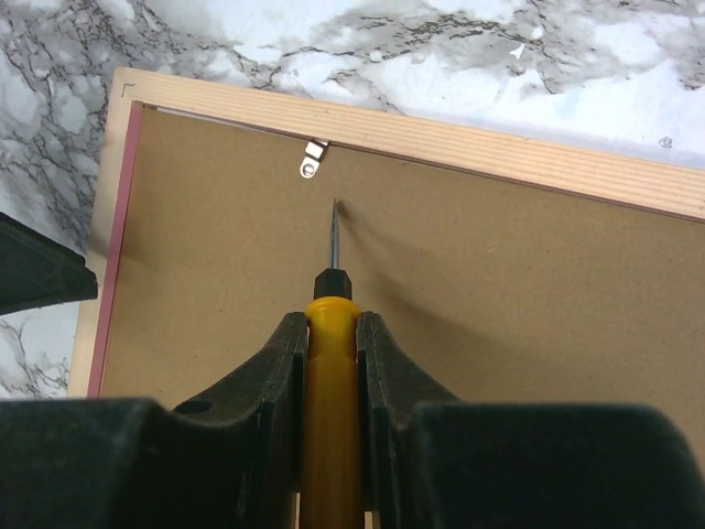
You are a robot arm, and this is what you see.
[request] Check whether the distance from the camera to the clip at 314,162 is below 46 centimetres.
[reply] Yes.
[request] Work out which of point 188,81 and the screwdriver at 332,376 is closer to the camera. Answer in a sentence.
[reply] The screwdriver at 332,376 is closest.
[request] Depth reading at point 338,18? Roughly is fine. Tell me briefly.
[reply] 20 centimetres or so.
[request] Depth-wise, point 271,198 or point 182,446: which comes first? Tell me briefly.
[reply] Point 182,446, by the look of it.
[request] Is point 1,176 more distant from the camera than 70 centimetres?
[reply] No.
